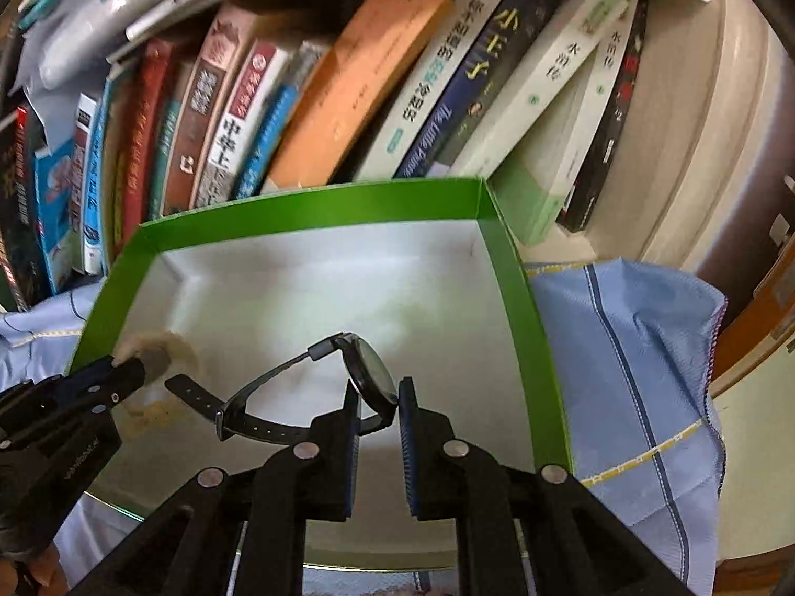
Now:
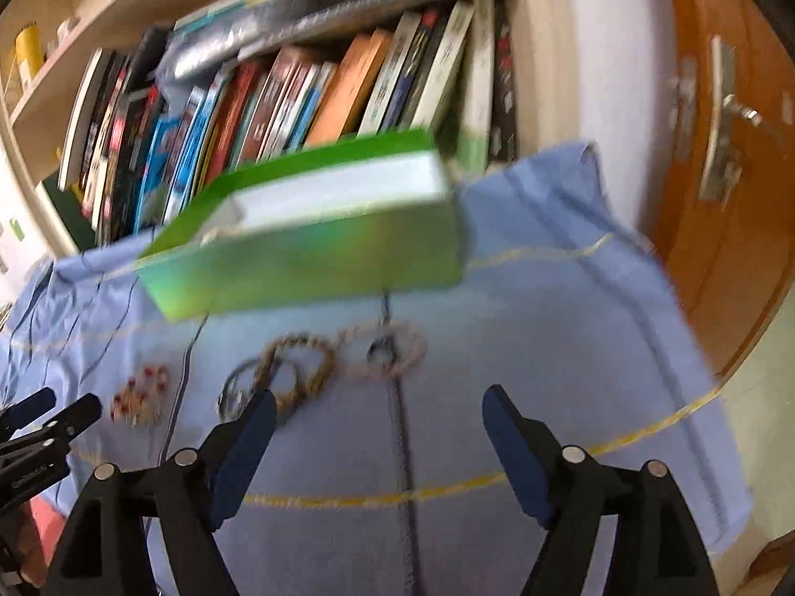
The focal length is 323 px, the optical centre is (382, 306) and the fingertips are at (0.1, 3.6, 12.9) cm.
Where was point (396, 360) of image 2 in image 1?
out of view
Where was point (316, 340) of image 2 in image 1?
out of view
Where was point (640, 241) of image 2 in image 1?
[724, 441]
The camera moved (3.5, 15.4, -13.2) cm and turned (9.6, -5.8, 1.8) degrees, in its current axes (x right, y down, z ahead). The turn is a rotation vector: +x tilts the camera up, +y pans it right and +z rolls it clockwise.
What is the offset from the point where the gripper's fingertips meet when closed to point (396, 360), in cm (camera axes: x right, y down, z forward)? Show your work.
Same point in image 1: out of view, so can't triangulate
Depth ≈ 19.9 cm
Right of the camera = (x − centre x) × depth ÷ focal length = (396 − 382) × 19.9 ÷ 323 = 0.9 cm
Down from the camera = (y − centre y) × depth ÷ focal length = (360 − 306) × 19.9 ÷ 323 = 3.3 cm
From the fingertips = (right, down, depth) − fingertips = (0.9, 3.3, 19.9) − (0.1, 3.6, 12.9) = (0.8, -0.3, 7.0) cm
Between the fingers? no
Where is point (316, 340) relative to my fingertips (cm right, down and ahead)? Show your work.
Same point in image 1: out of view, so can't triangulate
Depth ≈ 21.4 cm
Right of the camera = (x − centre x) × depth ÷ focal length = (316 − 382) × 21.4 ÷ 323 = -4.4 cm
Down from the camera = (y − centre y) × depth ÷ focal length = (340 − 306) × 21.4 ÷ 323 = 2.3 cm
From the fingertips = (right, down, depth) − fingertips = (-4.4, 2.3, 21.4) − (0.1, 3.6, 12.9) = (-4.5, -1.3, 8.5) cm
Between the fingers? no
